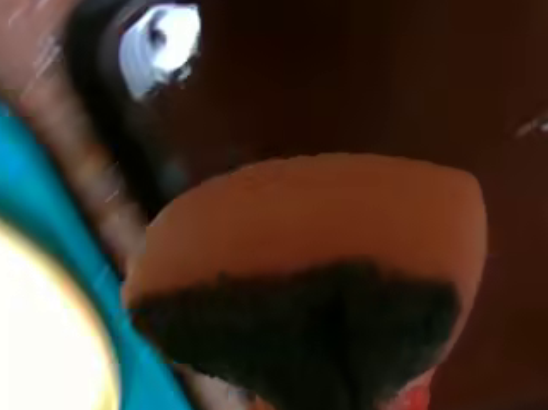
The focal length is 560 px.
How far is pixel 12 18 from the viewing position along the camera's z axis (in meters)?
0.199

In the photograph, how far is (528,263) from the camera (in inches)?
9.14

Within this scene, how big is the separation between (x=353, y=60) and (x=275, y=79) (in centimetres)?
2.8

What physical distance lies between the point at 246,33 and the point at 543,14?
0.104 metres

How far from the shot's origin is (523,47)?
194mm

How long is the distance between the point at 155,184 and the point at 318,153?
0.207 ft

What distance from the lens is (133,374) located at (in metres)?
0.260

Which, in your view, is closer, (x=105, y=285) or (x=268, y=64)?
(x=268, y=64)

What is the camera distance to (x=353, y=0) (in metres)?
0.189

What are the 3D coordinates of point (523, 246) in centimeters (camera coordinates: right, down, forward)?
(10.7, 1.8, 22.9)

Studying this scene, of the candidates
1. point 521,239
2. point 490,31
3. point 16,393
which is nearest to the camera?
point 490,31

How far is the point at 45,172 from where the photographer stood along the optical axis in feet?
0.707

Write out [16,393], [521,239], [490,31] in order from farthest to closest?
[16,393] → [521,239] → [490,31]

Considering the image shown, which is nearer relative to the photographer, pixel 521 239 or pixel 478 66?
pixel 478 66

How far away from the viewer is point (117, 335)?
248mm

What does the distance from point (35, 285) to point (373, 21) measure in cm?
17.1

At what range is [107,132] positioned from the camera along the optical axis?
212 millimetres

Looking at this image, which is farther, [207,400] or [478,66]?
[207,400]

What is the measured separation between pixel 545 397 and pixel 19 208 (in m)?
0.257

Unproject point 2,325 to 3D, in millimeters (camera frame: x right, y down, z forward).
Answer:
(-114, 52, 247)

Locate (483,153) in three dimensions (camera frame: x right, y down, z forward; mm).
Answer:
(82, -20, 211)

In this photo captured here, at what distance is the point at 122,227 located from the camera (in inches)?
9.12

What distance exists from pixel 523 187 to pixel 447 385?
0.108 meters
